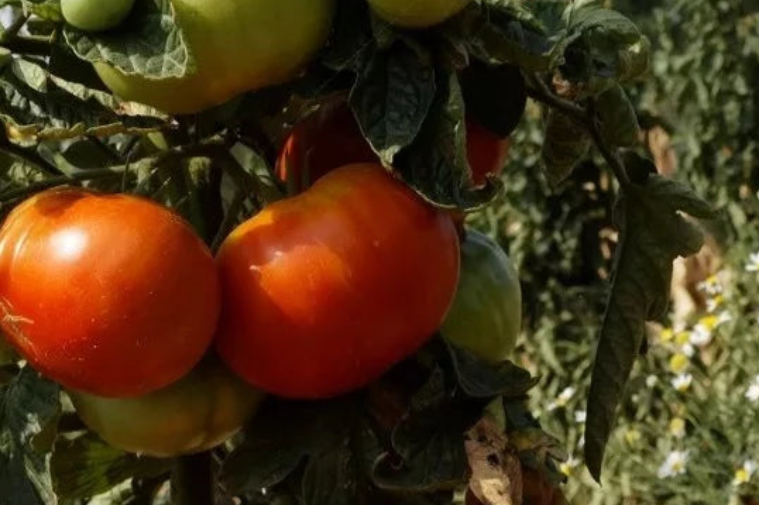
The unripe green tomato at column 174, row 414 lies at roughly 813 mm from the camera.
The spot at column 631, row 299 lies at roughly 874 mm from the camera.
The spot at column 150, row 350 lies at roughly 769 mm from the camera.
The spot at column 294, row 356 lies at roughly 790 mm from the camera.
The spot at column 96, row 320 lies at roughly 757 mm from the camera.
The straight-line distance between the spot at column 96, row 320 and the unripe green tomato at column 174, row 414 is 66 mm.
